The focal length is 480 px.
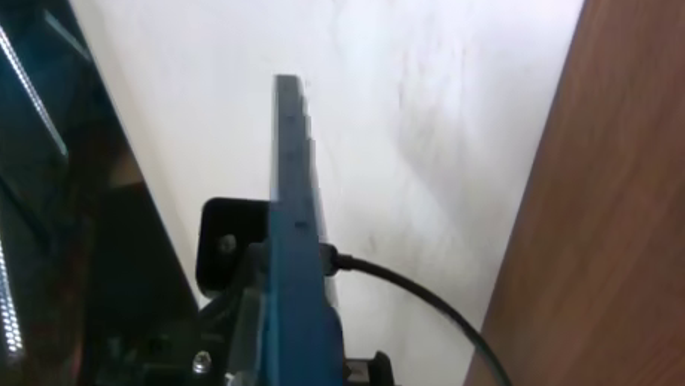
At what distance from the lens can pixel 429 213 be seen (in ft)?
1.79

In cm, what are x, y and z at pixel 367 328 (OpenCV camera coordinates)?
(3.3, 19.0, 67.5)

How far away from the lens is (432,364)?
31.08 inches

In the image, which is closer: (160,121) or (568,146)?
(160,121)

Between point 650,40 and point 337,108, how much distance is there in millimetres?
227

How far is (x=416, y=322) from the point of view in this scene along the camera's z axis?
27.29 inches

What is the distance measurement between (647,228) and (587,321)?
13.7cm

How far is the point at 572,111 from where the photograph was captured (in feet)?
1.48

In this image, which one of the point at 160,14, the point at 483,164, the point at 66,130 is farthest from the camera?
the point at 483,164

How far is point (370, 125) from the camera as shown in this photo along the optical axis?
445 mm

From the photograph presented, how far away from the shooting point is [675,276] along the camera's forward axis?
14.79 inches

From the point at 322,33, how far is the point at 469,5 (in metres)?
0.12

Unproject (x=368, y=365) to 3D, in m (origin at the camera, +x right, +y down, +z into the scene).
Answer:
(0.010, 0.070, 0.194)

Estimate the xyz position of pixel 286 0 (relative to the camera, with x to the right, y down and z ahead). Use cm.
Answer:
(-4.1, -13.8, 35.2)

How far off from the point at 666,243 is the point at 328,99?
278mm

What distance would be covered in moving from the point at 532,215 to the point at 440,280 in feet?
0.49

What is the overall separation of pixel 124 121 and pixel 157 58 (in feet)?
0.21

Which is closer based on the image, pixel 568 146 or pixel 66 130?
pixel 66 130

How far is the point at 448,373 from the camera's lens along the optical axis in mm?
826

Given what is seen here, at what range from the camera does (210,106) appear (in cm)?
39.2

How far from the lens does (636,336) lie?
42.7cm

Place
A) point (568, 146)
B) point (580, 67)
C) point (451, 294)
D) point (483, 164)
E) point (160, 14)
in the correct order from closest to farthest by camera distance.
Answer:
point (160, 14)
point (580, 67)
point (568, 146)
point (483, 164)
point (451, 294)

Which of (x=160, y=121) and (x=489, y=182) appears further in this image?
(x=489, y=182)
